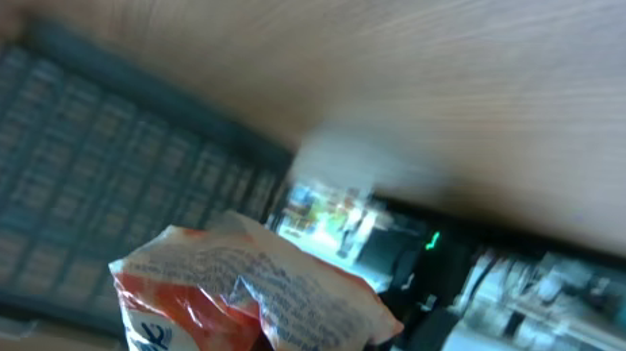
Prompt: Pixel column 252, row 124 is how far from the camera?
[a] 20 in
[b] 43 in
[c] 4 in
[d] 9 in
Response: [a] 20 in

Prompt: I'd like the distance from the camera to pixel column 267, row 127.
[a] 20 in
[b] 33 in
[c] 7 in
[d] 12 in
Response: [a] 20 in

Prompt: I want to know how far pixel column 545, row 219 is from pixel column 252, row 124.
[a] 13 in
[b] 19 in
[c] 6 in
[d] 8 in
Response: [a] 13 in

